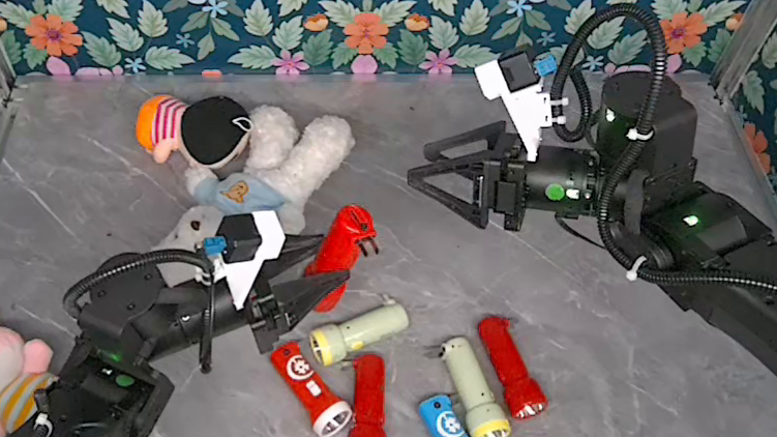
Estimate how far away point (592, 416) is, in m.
0.886
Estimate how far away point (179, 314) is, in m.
0.655
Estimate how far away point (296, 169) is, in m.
0.997
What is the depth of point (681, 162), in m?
0.574
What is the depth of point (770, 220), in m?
1.125
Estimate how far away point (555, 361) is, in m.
0.926
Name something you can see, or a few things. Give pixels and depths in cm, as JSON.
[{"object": "red flashlight white logo", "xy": [330, 417], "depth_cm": 84.4}]
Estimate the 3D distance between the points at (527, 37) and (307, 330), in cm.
59.1
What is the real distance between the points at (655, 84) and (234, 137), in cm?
64.3
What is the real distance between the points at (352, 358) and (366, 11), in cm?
52.9
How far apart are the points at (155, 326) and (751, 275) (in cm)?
44.6
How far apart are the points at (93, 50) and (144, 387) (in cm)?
72.1
